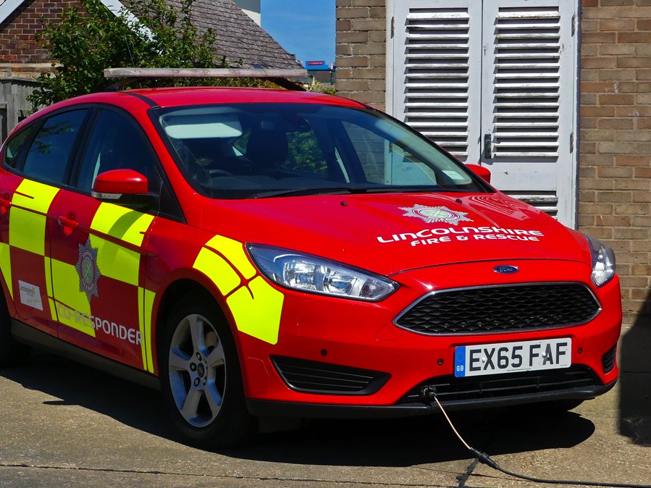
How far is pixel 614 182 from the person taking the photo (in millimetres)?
8756

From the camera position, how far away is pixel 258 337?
4.84m

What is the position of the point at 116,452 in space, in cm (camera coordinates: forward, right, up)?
(524, -87, -87)

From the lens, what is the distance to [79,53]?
41.5ft

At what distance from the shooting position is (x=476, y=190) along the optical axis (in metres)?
6.15

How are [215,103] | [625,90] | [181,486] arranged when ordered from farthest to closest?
[625,90], [215,103], [181,486]

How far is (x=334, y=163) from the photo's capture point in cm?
595

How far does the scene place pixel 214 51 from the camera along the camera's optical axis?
1355 centimetres

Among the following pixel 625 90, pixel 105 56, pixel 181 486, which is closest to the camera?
pixel 181 486

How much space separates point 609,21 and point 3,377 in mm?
4709

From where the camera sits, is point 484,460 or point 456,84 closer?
point 484,460

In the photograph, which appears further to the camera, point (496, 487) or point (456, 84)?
point (456, 84)

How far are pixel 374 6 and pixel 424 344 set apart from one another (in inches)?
187

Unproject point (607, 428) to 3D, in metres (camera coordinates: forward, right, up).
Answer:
(5.67, 1.26, -0.83)

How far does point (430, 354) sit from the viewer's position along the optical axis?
4.72 meters

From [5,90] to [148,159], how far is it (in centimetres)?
991

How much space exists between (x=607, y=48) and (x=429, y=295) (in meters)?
4.56

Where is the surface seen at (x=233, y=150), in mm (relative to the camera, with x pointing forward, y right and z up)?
(5794, -424, 432)

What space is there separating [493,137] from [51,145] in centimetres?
354

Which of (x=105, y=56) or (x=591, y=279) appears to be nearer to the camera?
(x=591, y=279)

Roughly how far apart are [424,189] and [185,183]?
3.77ft

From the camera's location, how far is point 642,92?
8674mm

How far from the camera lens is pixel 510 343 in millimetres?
4838
